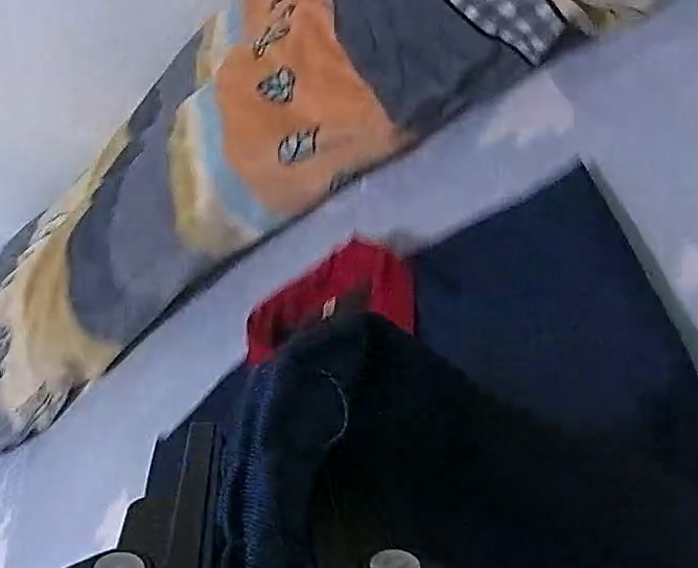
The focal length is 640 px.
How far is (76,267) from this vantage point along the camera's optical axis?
697 millimetres

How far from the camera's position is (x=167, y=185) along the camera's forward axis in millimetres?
617

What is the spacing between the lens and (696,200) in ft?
1.080

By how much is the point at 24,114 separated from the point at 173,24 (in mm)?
344

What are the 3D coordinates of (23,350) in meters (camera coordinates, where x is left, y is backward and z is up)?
(0.424, -0.771, -0.090)

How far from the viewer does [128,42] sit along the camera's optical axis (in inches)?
38.71

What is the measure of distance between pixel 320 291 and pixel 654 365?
295 millimetres

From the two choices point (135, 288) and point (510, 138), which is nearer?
point (510, 138)

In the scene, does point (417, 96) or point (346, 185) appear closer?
point (417, 96)

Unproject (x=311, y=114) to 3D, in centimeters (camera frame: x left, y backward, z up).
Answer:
(2.9, -53.0, 14.2)

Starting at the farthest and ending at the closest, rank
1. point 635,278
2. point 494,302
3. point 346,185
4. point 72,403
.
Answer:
point 72,403
point 346,185
point 494,302
point 635,278

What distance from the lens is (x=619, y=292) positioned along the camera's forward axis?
325 millimetres

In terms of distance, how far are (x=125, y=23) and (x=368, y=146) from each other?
65.9 centimetres

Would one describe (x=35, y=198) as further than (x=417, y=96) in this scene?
Yes

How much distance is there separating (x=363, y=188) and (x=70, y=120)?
29.43 inches

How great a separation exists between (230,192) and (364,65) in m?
0.174

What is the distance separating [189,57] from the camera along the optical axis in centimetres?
91.8

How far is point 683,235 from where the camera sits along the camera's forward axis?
12.85 inches

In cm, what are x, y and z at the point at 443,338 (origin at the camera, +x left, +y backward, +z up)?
(-6.0, -40.5, -3.4)

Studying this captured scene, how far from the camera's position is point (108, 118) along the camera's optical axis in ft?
3.555

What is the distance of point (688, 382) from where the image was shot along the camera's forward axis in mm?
276

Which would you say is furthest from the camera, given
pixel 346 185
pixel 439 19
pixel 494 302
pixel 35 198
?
pixel 35 198

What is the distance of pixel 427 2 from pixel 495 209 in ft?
0.524
